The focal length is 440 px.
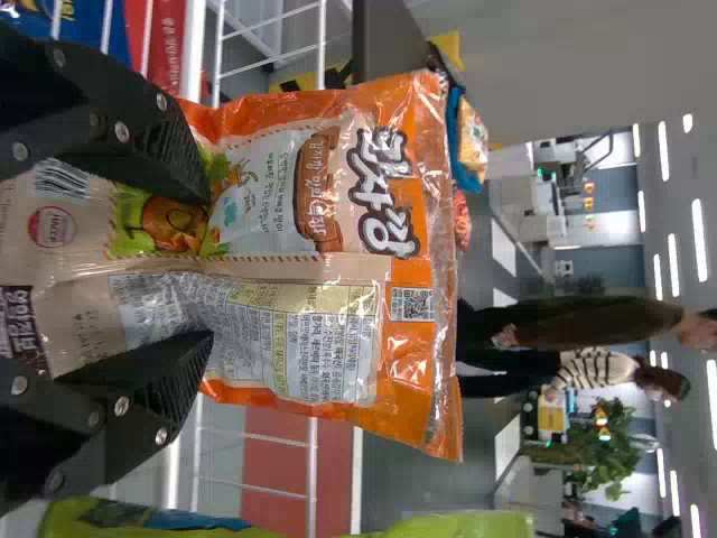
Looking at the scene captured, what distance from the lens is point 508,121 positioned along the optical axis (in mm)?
1861

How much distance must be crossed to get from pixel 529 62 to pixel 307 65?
809 millimetres

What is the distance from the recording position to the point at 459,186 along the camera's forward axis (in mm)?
1412

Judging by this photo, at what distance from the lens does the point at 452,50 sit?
1.431 meters

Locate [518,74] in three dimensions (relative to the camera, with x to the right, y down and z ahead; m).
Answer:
(0.543, -0.676, 1.543)

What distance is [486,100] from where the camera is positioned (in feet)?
5.615

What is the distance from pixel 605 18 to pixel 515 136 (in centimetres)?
72.1

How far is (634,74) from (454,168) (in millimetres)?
794

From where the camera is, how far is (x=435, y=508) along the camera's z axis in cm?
367.3

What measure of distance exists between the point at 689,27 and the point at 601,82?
297 mm

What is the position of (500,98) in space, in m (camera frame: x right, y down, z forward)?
(0.525, -0.649, 1.690)

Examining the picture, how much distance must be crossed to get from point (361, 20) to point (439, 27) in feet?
2.085

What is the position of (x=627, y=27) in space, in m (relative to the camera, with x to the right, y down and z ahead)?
(0.787, -0.713, 1.301)

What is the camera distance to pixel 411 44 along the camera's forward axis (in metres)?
1.210

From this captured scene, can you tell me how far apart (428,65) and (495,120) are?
2.315ft

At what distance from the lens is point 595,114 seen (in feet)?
5.797

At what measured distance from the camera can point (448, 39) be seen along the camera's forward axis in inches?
56.74

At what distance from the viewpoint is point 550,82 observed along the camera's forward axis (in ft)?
5.159
